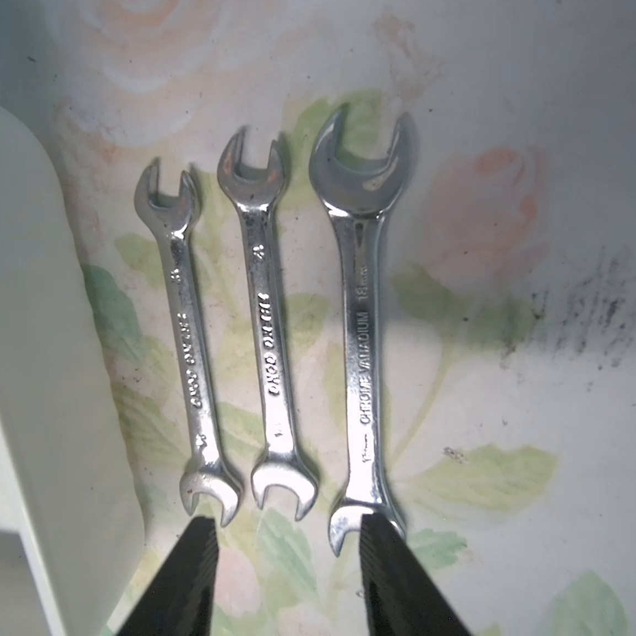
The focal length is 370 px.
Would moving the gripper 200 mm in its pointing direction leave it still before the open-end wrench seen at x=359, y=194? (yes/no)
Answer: no
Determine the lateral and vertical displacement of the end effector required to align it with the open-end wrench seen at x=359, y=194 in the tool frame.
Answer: Aiming the tool tip at the open-end wrench seen at x=359, y=194 without moving forward requires 29 mm right and 64 mm up.
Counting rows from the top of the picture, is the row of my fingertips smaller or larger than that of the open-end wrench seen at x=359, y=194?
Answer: The row number is larger for the fingertips.
